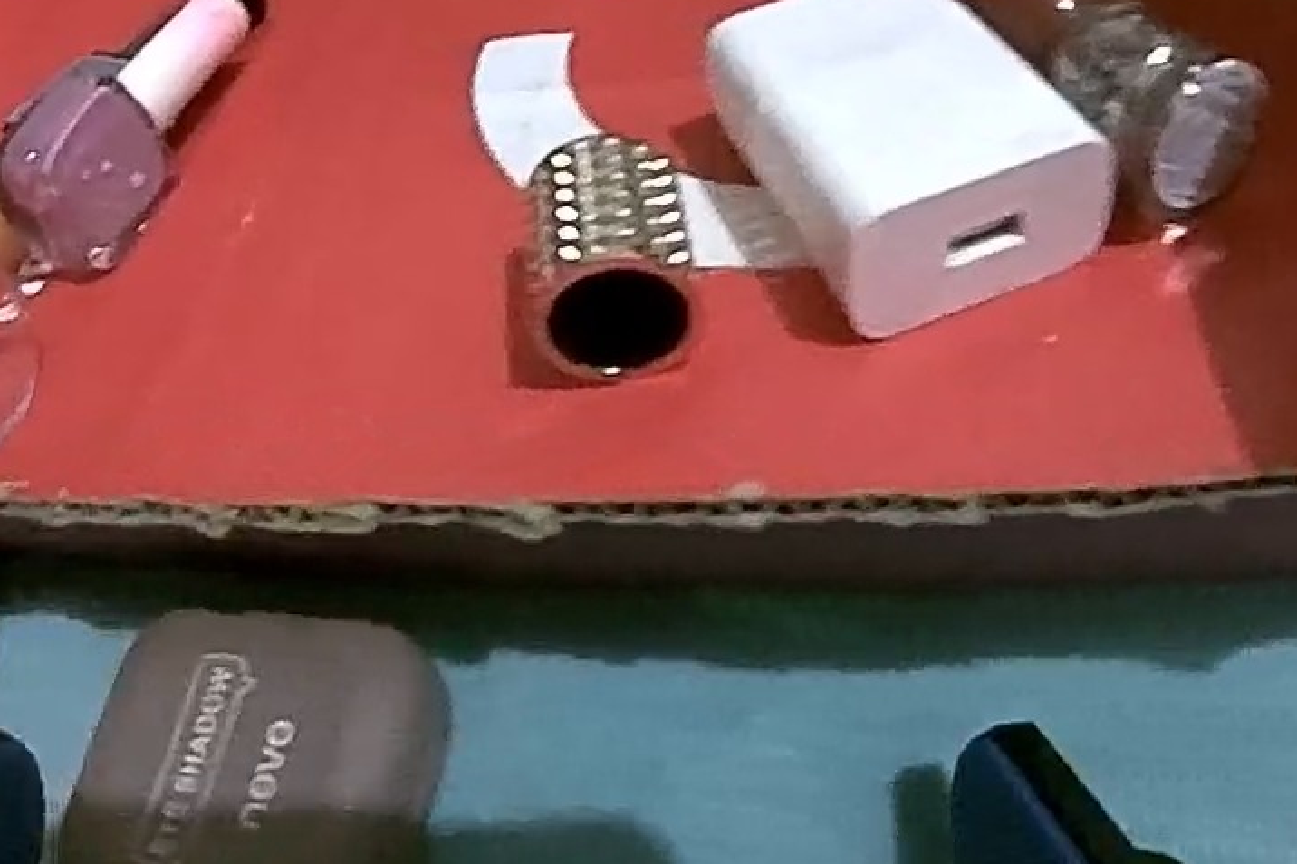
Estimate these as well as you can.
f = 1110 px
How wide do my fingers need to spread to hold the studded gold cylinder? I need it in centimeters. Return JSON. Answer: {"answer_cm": 2.5}
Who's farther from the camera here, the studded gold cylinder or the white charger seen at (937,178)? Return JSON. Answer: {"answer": "studded gold cylinder"}
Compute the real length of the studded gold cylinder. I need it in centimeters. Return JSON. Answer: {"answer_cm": 3.8}
